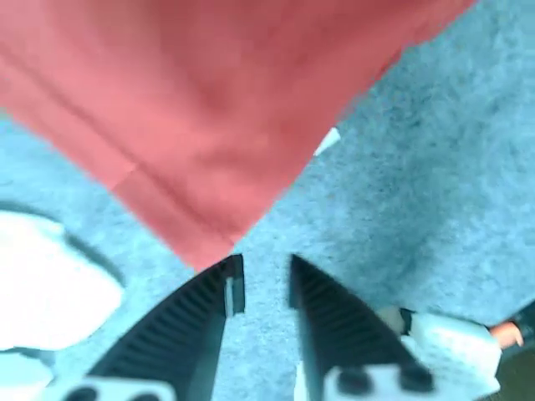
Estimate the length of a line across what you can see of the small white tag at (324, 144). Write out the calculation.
Real size ~ 1.5 cm
Edge pixels: (314, 155), (338, 131)
Size in pixels = sqrt((338 - 314)**2 + (155 - 131)**2) = 34 px
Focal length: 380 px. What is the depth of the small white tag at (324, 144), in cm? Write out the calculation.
Distance from the camera = focal length * real size / size in pixels = 380 * 1.5 / 34 = 16.8 cm
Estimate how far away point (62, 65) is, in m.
0.15
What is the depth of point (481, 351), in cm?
23.3
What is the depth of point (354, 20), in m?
0.15
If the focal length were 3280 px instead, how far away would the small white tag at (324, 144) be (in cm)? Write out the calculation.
Distance from the camera = focal length * real size / size in pixels = 3280 * 1.5 / 34 = 144.7 cm
